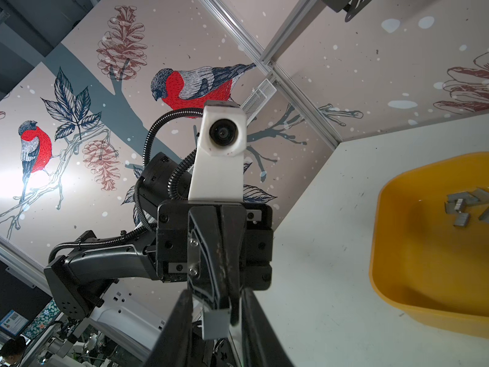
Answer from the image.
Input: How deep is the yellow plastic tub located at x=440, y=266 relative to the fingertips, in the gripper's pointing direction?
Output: Approx. 0.156 m.
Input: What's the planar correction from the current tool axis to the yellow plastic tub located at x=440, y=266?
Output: 0.340 m to the right, 0.161 m down.
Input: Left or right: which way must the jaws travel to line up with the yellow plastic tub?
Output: Right.
